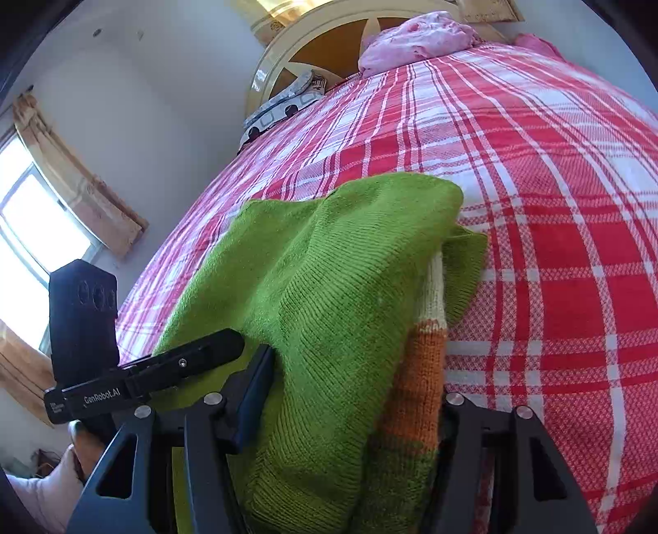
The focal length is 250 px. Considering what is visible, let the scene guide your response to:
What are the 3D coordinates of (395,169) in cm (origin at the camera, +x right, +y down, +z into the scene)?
(6.0, -10.6, 21.7)

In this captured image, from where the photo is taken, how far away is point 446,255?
0.112 metres

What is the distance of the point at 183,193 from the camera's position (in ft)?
5.405

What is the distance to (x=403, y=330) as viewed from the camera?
8.1 centimetres

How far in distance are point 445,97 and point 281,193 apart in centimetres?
29.3

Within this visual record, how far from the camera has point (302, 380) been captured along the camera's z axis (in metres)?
0.086

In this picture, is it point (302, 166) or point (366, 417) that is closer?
point (366, 417)

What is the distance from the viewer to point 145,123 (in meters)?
1.326

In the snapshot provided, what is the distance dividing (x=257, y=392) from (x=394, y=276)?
0.213ft

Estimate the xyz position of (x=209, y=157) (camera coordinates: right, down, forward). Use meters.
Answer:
(-1.088, -1.118, 1.868)

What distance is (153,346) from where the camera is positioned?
30.6 cm

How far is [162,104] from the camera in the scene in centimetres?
143.2

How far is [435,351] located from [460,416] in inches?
1.01

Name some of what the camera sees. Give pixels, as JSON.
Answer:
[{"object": "curtained window", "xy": [38, 222]}, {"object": "cream headboard", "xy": [287, 61]}]

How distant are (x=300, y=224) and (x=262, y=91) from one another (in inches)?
69.11

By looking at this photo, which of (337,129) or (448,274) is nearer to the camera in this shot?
(448,274)

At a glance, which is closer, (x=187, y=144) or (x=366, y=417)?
(x=366, y=417)

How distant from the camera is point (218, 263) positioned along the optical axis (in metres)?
0.179
